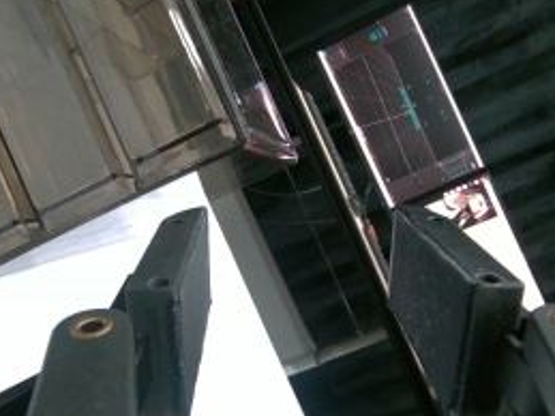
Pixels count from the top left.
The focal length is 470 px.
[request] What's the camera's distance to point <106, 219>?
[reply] I'd say 0.142 metres.
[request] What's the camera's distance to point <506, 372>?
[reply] I'd say 0.070 metres.
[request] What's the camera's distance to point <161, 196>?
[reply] I'd say 0.143 metres.
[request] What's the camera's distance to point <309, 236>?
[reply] I'd say 1.792 metres.
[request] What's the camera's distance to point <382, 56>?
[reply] I'd say 1.497 metres.
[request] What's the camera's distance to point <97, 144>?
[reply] I'd say 0.128 metres.
